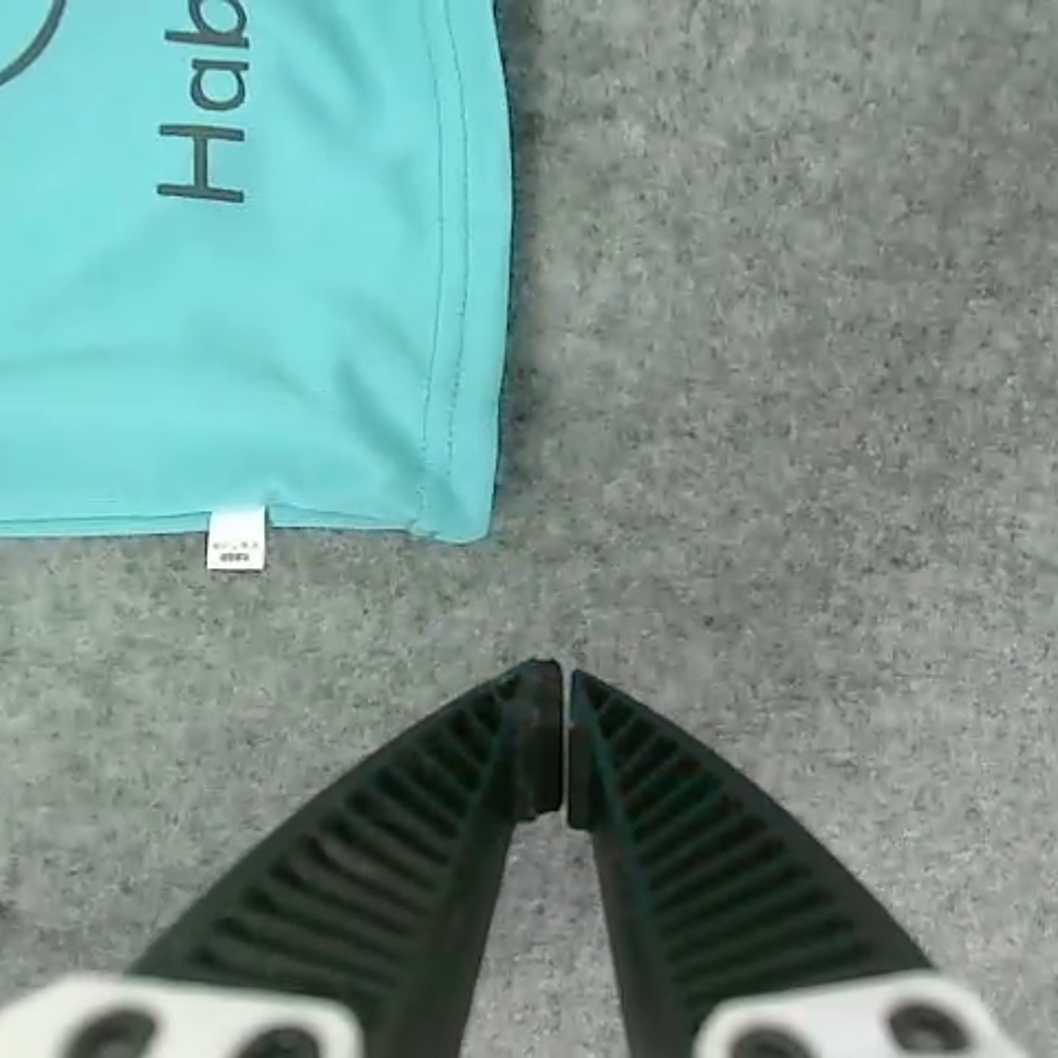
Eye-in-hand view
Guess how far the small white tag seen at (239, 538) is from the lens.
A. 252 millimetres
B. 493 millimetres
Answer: A. 252 millimetres
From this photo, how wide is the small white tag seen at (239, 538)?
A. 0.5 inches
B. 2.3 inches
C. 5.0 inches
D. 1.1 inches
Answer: A. 0.5 inches
